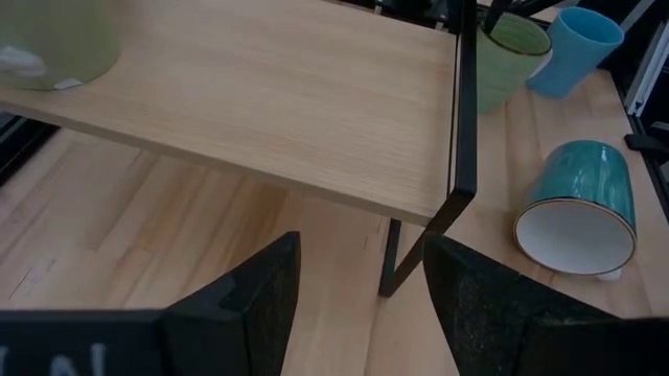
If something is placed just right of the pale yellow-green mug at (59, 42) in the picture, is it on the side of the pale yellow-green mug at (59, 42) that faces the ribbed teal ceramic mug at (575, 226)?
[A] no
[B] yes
B
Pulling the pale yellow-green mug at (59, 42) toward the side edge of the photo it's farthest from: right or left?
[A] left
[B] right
B
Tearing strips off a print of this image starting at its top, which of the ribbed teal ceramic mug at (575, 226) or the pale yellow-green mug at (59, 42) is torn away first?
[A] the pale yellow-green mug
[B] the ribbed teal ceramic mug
A
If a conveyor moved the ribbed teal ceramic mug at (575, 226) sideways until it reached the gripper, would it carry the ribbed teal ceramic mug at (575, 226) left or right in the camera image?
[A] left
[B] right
A
